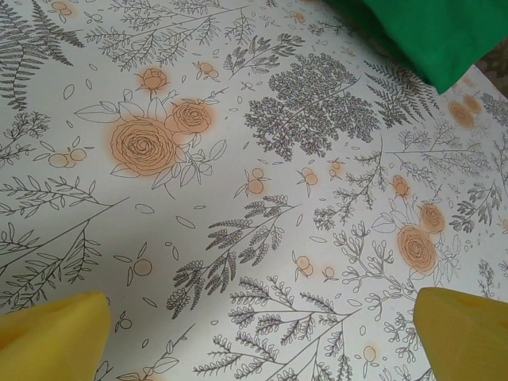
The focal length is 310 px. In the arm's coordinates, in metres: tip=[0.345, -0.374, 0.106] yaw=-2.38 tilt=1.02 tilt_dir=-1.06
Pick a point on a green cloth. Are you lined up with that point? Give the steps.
Green cloth: at (436, 37)
Spot straight below the gripper: (202, 330)
Gap right in the image ≈ 0.189 m
Gap up in the image ≈ 0.253 m
Image right, in the arm's axes = (cos(yaw), sin(yaw)) = (cos(-2.38), sin(-2.38)) = (-0.724, -0.690)
Image up, in the arm's axes = (-sin(yaw), cos(yaw)) = (0.690, -0.724)
Move = gap right × image right + gap up × image up = 0.189 × (-0.724, -0.690) + 0.253 × (0.690, -0.724) = (0.038, -0.314) m
New position = tip + move = (0.345, -0.374) + (0.038, -0.314) = (0.383, -0.688) m
Distance to move = √(0.038² + (-0.314)²) = 0.316 m
Lined up (within 0.02 m)? 0.316 ≥ 0.02, so no
